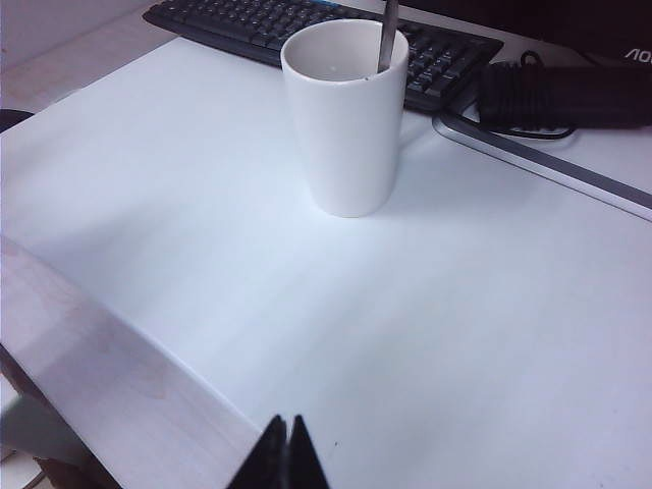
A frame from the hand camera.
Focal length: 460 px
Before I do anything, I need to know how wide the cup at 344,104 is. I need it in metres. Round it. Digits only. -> 0.07
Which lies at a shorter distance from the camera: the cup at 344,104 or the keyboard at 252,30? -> cup
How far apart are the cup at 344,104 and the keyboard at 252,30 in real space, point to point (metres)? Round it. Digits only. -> 0.32
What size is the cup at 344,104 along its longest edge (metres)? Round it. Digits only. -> 0.14
